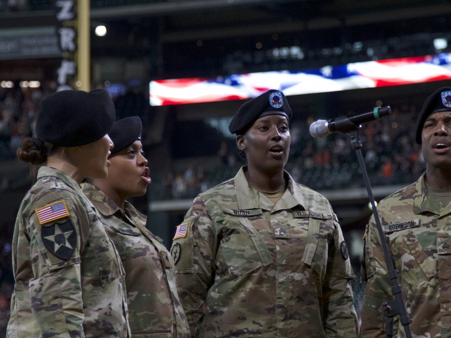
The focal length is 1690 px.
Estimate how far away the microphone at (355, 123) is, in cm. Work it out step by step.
Edges: (309, 131), (391, 113)
Actual span across the line of sight ≈ 35.4 cm
Span in pixels = √((391 − 309)² + (131 − 113)²) = 84 px
Distance = focal length × actual span / span in pixels = 1690 × 35.4 / 84 = 712.2 cm
